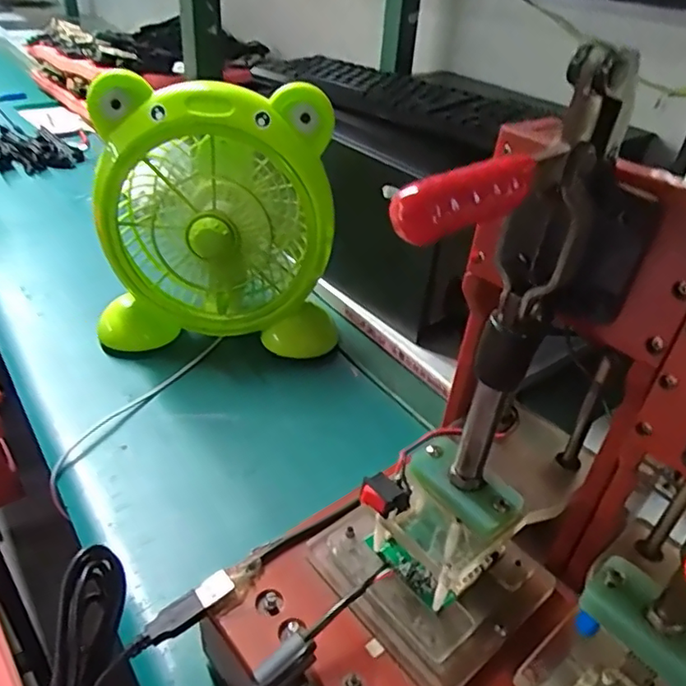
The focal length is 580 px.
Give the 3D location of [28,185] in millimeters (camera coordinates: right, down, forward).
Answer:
(-550, -275, 1014)

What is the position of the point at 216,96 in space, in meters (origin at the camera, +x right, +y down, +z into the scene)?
(-0.115, -0.225, 0.530)

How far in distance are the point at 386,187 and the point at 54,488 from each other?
0.418m

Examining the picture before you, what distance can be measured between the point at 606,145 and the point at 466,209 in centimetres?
7.9

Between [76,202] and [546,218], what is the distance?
915mm

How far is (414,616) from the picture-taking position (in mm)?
307

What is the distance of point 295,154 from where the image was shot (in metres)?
0.566

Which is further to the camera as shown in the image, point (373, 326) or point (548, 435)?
point (373, 326)

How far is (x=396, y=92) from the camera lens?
71.5cm

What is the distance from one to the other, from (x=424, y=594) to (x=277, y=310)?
14.97 inches

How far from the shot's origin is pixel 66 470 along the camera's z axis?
0.497 meters

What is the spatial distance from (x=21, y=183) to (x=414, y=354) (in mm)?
792

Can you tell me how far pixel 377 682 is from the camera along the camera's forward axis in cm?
30.0

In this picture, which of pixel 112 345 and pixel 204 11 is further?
pixel 204 11

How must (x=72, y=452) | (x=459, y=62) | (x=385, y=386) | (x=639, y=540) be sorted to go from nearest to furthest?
(x=639, y=540)
(x=72, y=452)
(x=385, y=386)
(x=459, y=62)

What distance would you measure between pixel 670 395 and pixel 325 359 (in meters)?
0.423

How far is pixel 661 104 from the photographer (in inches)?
29.56

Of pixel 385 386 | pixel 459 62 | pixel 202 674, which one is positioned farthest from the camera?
pixel 459 62

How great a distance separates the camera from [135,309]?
0.632 m

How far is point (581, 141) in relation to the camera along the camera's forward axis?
0.670 feet

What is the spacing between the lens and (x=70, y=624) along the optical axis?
0.320 metres

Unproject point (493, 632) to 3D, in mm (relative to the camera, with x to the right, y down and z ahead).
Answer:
(81, 157, 313)

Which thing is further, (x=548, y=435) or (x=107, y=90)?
(x=107, y=90)
